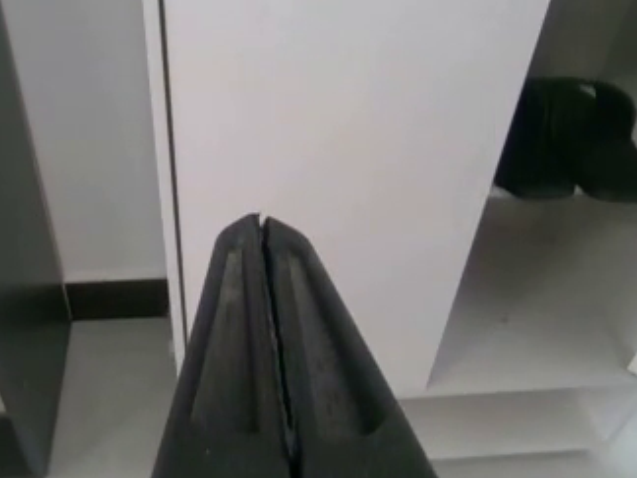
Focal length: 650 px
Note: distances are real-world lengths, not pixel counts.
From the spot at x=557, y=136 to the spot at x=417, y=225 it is twenty-one centimetres.
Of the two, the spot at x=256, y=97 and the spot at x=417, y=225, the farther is the spot at x=417, y=225.
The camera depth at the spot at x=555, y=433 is eighty-four centimetres.
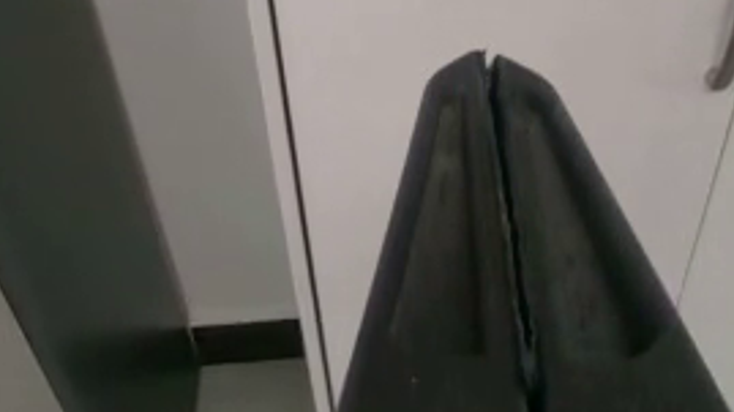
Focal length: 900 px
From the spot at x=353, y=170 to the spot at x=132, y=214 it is thirty-nine centimetres.
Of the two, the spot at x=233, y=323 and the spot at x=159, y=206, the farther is the spot at x=233, y=323.
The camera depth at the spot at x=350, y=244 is fifty-eight centimetres.
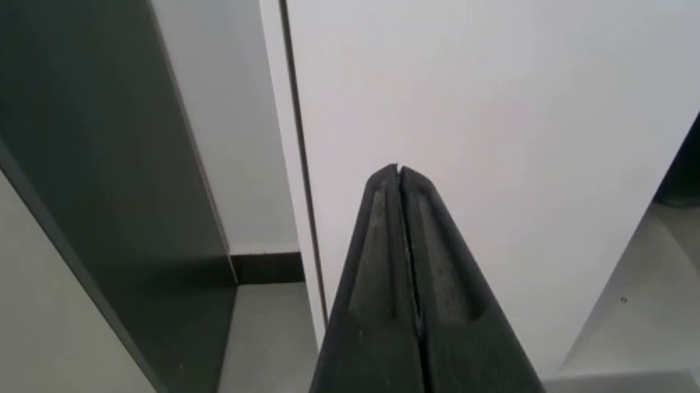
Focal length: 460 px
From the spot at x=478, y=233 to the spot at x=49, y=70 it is thirty-five centimetres.
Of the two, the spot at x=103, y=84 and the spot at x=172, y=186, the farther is the spot at x=172, y=186.
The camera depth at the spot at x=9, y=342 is forty-four centimetres.
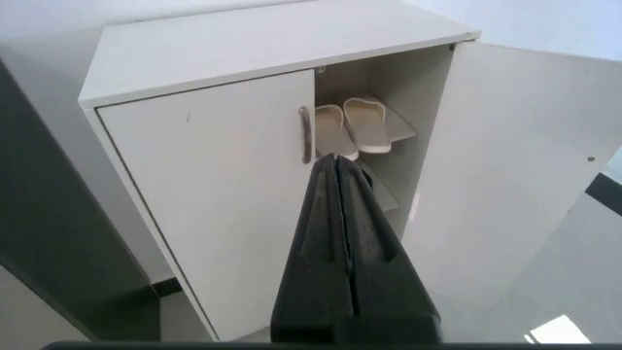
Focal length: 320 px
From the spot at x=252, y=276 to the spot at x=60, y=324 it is thirty-four centimetres.
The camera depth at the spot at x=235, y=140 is forty-six centimetres.
